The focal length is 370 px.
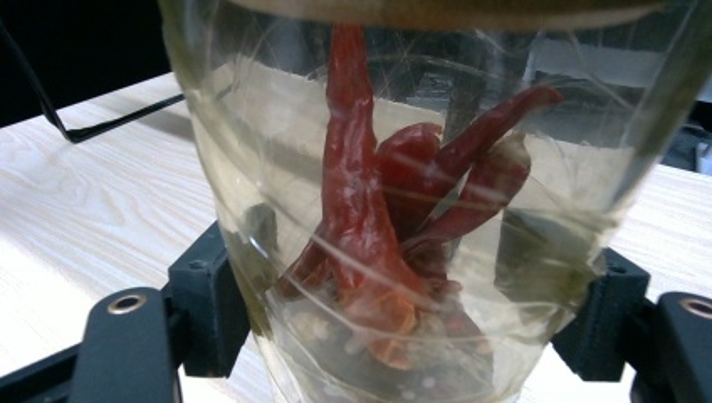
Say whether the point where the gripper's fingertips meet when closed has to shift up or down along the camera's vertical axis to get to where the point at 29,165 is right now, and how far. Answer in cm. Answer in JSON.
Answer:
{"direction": "up", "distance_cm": 4.5}

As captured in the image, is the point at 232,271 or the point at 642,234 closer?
the point at 232,271

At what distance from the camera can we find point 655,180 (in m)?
0.367

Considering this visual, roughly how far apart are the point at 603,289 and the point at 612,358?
1.5 centimetres

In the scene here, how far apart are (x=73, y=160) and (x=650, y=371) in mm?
497

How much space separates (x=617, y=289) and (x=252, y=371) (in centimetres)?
20.0

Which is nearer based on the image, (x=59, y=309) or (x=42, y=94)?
(x=59, y=309)

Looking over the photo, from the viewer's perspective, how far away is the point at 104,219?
0.319 metres

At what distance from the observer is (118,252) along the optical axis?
0.288 metres

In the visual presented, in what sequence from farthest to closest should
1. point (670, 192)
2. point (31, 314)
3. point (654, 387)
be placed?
point (670, 192), point (31, 314), point (654, 387)

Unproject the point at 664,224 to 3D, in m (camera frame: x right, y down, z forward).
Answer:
(0.269, 0.020, 0.315)

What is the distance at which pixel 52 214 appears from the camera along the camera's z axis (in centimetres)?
32.6

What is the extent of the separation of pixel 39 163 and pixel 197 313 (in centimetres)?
45.3

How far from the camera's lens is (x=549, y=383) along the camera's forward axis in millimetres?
208

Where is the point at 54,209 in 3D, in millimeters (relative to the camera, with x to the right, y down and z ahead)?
(-276, 7, 332)

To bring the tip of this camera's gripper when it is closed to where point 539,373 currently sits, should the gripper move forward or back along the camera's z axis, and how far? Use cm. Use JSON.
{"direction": "forward", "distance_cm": 10.0}

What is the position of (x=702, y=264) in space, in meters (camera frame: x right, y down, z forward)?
(0.267, 0.049, 0.279)

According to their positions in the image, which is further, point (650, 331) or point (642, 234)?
point (642, 234)

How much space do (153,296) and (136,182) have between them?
1.151 ft

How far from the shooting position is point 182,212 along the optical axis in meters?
0.327

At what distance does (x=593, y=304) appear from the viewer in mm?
71

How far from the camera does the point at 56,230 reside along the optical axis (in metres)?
0.309

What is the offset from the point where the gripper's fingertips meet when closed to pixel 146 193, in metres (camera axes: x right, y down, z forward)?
(-0.208, -0.013, 0.236)

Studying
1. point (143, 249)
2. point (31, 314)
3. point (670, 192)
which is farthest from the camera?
point (670, 192)

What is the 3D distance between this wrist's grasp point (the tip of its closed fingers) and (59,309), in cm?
25.9

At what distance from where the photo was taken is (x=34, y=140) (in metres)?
0.430

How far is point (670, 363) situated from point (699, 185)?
1.402ft
